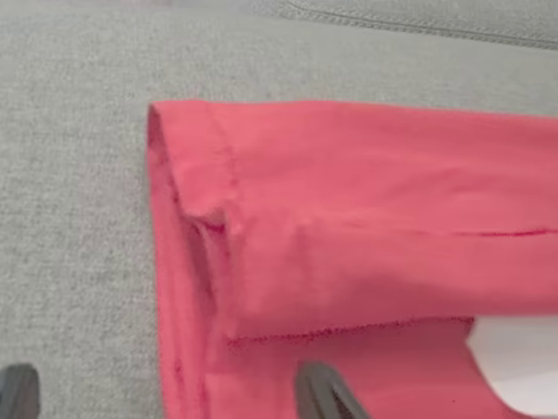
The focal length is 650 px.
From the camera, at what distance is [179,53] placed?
0.290 metres

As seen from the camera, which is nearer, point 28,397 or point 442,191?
point 28,397

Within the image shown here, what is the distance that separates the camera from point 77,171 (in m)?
0.196

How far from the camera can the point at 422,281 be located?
0.155 m

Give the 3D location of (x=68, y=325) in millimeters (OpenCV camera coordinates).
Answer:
(-48, 26, 144)

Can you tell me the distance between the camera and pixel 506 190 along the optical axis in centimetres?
21.4

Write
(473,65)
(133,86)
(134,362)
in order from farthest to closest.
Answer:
1. (473,65)
2. (133,86)
3. (134,362)

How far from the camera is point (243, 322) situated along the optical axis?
0.454 ft

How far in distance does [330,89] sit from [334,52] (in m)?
0.049

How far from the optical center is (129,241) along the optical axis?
6.81 inches

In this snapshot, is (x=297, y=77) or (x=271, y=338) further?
(x=297, y=77)

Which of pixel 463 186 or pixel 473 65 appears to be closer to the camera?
pixel 463 186

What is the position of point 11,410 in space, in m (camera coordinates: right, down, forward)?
(-0.038, 0.028, 0.086)

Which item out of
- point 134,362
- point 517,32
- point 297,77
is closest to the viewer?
point 134,362

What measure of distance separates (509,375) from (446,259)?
30 mm

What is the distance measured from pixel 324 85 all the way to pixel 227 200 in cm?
12.7

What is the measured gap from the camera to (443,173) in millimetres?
212

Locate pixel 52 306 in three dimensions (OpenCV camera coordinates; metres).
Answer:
(-0.053, 0.022, 0.148)

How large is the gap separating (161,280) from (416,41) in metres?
0.248

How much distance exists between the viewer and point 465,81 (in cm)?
31.5

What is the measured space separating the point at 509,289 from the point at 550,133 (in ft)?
0.317

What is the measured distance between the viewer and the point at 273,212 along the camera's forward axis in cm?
16.8

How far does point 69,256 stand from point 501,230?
117mm
